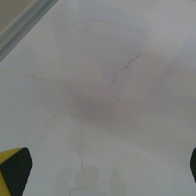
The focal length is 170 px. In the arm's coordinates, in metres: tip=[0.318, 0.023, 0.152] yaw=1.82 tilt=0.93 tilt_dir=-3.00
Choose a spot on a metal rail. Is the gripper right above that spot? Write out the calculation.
Metal rail: pixel (15, 31)
Going straight down, the gripper lands at: (96, 169)
Offset right in the image ≈ -0.157 m
Offset up in the image ≈ 0.234 m
Image right, in the arm's axes = (cos(yaw), sin(yaw)) = (cos(1.82), sin(1.82)) = (-0.247, 0.969)
Image up, in the arm's axes = (-sin(yaw), cos(yaw)) = (-0.969, -0.247)
Move = offset right · image right + offset up · image up = -0.157 · (-0.247, 0.969) + 0.234 · (-0.969, -0.247) = (-0.188, -0.210) m
New position = tip + move = (0.318, 0.023) + (-0.188, -0.210) = (0.130, -0.187) m
Length of the move = √((-0.188)² + (-0.210)²) = 0.282 m
Lined up (within 0.02 m)? 0.282 ≥ 0.02, so no
